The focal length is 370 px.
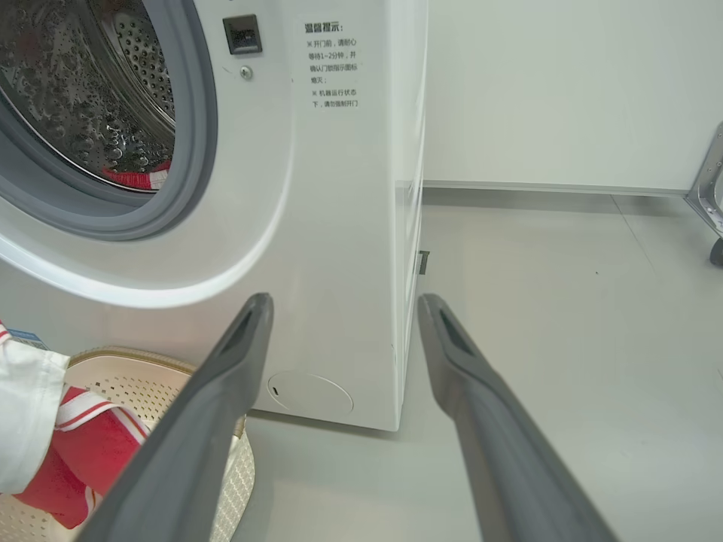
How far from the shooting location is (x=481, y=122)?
0.741 metres

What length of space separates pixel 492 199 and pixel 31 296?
0.870 metres

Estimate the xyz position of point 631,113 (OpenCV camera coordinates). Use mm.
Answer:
(479, -281, 685)

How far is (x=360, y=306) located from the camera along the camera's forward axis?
0.314 metres

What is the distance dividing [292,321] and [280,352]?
5.4cm

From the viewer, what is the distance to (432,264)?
0.730 metres

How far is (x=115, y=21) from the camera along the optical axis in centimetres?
51.2

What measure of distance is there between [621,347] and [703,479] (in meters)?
0.188

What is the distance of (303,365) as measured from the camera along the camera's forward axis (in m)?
0.384

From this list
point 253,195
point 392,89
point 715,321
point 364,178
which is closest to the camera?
point 392,89

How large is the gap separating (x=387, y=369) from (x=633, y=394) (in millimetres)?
371

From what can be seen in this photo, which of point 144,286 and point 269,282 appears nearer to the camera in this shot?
point 269,282

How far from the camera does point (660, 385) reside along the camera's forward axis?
0.522 meters

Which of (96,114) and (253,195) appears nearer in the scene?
(253,195)

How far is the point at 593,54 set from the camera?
2.077 feet

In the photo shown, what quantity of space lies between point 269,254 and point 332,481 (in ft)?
0.954

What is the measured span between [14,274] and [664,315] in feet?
2.937

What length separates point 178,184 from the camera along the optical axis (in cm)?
27.7

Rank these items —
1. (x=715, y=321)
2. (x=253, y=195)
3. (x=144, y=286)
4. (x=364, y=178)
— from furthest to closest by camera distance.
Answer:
(x=715, y=321)
(x=144, y=286)
(x=253, y=195)
(x=364, y=178)

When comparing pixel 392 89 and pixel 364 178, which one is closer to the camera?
pixel 392 89

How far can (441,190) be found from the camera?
3.073ft

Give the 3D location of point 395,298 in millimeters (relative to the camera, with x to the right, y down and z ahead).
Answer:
(27, 22, 304)

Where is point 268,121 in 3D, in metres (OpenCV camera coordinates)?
(-0.061, -0.098, 0.238)
